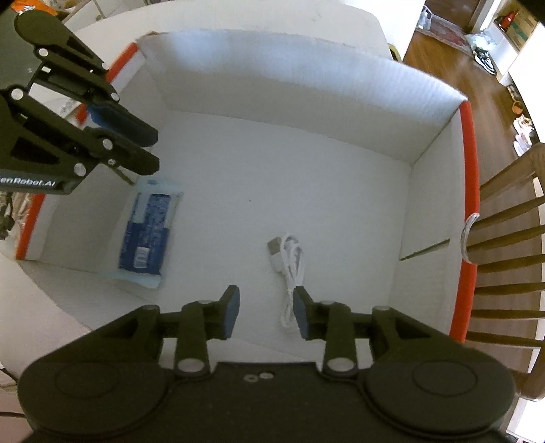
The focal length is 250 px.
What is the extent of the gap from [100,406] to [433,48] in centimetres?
208.6

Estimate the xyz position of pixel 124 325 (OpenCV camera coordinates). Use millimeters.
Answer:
(-50, 31, 71)

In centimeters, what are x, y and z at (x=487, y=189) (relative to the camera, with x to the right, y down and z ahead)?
(19.6, -4.0, 16.7)

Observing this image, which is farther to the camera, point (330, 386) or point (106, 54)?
point (106, 54)

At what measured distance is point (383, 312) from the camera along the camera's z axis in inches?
3.21

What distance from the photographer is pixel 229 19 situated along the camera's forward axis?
23.0cm

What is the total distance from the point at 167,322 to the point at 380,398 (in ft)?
0.224

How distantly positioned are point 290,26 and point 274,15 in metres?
0.034

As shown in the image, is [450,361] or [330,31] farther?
[330,31]

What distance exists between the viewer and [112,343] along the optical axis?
0.060 meters

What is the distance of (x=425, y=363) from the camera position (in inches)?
2.10

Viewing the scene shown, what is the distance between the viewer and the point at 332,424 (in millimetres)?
40

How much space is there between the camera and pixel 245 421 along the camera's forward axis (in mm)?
41

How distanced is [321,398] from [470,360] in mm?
46

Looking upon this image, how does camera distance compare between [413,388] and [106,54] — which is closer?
[413,388]

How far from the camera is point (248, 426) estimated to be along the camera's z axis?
40mm

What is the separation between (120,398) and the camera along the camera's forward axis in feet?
0.134
